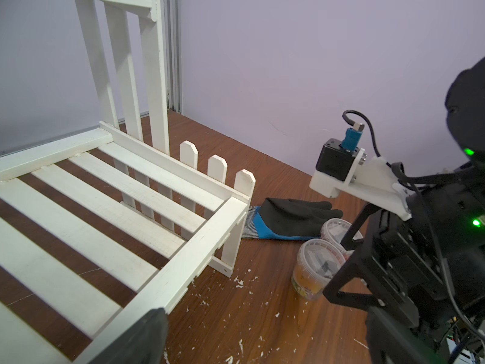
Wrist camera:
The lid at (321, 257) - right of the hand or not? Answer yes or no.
Yes.
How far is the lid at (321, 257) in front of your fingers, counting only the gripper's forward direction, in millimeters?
168 millimeters.
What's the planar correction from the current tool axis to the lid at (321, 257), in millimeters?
Right by 89 millimeters / down by 119 millimeters.
